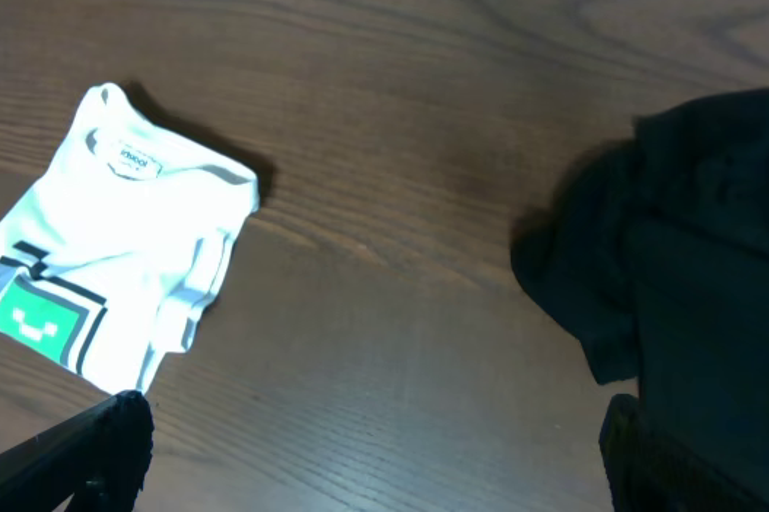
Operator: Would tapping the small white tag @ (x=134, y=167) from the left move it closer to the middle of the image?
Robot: Yes
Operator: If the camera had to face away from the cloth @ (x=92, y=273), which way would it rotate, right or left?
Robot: Right
